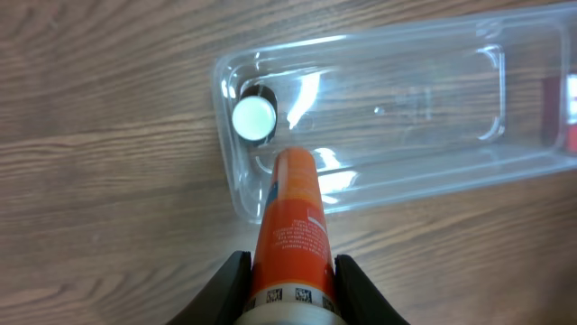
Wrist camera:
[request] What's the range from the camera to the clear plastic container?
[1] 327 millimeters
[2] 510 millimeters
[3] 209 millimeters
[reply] [1] 327 millimeters
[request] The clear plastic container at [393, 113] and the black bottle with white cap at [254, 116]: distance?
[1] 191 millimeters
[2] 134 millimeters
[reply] [1] 191 millimeters
